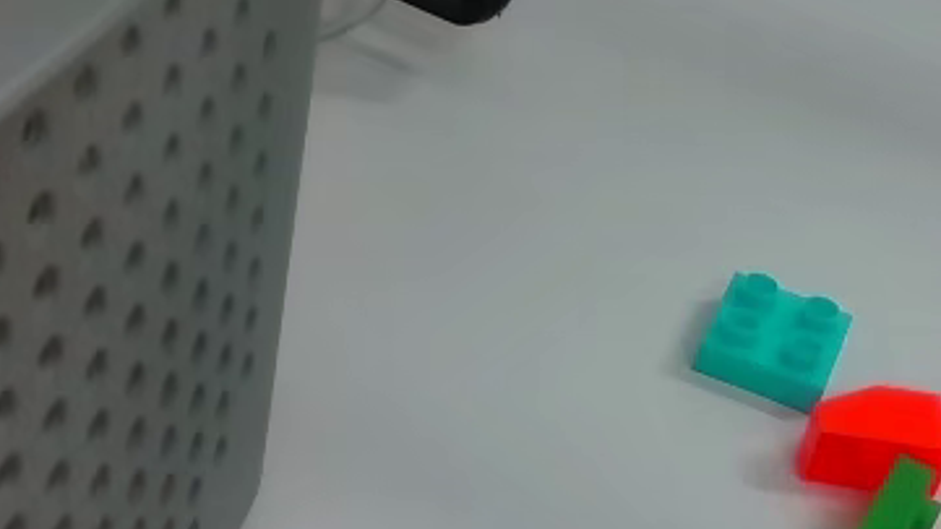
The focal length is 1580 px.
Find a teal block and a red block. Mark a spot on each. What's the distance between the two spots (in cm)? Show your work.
Teal block: pixel (772, 342), depth ≈ 36.9 cm
Red block: pixel (866, 428), depth ≈ 34.5 cm
Difference across the image ≈ 2.6 cm
Depth difference = 36.9 − 34.5 = 2.4 cm
Distance = √(difference across the image² + depth difference²) = √(2.6² + 2.4²) = 3.5 cm
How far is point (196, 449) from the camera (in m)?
0.247
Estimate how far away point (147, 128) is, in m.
0.189
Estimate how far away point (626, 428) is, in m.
0.353
